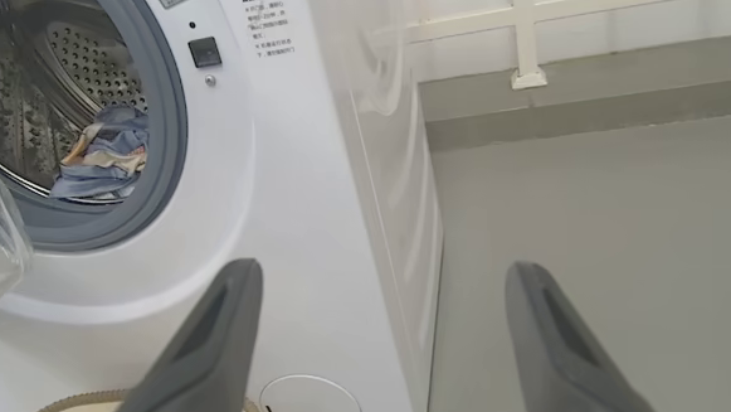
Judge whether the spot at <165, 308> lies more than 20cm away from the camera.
Yes.
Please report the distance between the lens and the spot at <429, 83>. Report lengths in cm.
130.4cm.
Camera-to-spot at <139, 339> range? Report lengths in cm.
60.2cm.
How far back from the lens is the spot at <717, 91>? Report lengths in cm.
109.6cm.
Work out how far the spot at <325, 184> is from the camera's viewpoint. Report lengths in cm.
47.8cm.
